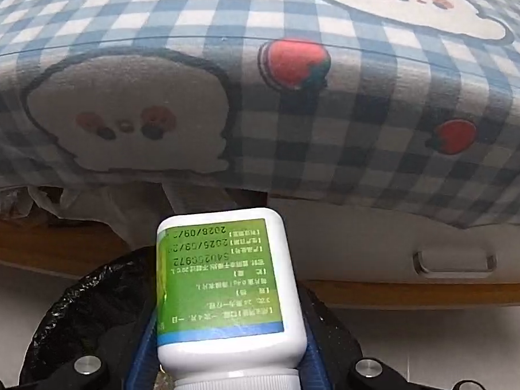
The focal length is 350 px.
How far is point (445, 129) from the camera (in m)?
0.13
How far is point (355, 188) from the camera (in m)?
0.18
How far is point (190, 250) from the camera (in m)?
0.10
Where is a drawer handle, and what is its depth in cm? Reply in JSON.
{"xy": [422, 269], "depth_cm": 30.1}
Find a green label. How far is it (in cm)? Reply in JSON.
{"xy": [215, 272], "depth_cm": 9.5}
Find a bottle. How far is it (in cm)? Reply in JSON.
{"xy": [231, 331], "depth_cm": 8.6}
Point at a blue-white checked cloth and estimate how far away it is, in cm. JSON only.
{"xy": [333, 49], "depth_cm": 12.1}
